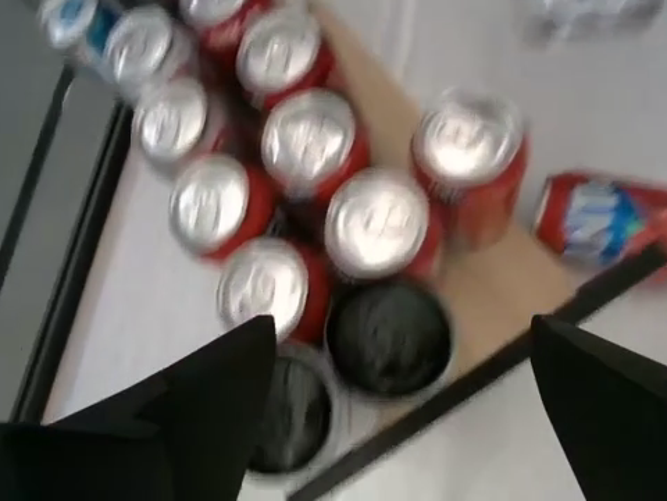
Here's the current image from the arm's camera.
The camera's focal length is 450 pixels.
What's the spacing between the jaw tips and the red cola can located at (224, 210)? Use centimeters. 17.7
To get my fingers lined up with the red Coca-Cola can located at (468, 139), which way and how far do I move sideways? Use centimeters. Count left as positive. -4.7
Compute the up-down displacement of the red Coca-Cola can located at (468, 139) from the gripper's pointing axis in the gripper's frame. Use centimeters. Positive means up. 3.2
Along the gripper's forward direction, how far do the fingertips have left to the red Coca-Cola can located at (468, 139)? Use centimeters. 14.1
